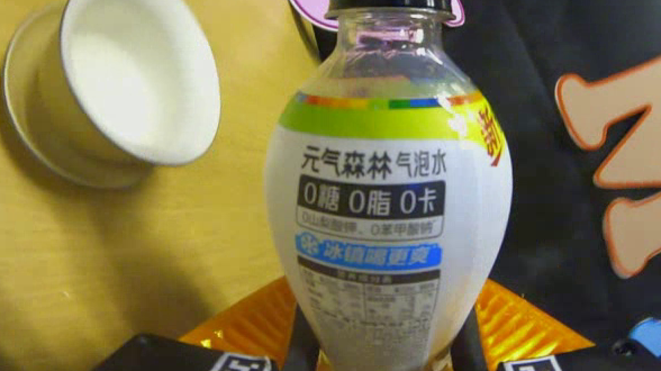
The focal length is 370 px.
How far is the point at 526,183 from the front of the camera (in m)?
0.555

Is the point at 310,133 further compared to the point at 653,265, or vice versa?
the point at 653,265

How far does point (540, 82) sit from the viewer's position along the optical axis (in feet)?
1.730

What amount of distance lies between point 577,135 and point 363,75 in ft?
1.910

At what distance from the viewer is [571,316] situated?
54.9cm

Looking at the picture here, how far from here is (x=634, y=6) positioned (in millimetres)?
418

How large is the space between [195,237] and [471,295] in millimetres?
341

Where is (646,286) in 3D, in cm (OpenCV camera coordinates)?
(57.6, 26.9, 47.5)

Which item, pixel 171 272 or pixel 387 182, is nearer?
pixel 387 182

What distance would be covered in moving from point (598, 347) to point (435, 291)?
0.051 metres

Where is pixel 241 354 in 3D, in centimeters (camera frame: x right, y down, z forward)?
(-2.6, 5.3, 8.7)

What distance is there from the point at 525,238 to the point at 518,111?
0.852 feet

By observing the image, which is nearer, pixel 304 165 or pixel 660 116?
pixel 304 165

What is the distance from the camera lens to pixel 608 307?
51.3cm

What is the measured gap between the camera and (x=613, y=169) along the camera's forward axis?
1.550 feet

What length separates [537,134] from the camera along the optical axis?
0.535 meters

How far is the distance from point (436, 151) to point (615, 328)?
30.59 inches

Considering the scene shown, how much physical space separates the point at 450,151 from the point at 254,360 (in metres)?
0.078

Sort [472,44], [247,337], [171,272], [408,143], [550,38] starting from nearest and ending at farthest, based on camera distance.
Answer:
[408,143] → [247,337] → [171,272] → [550,38] → [472,44]

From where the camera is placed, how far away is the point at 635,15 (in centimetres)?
42.0

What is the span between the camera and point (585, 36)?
1.566 feet

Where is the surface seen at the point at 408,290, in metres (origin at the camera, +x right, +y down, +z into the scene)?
(0.016, 0.027, 0.077)

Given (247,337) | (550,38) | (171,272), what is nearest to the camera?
(247,337)
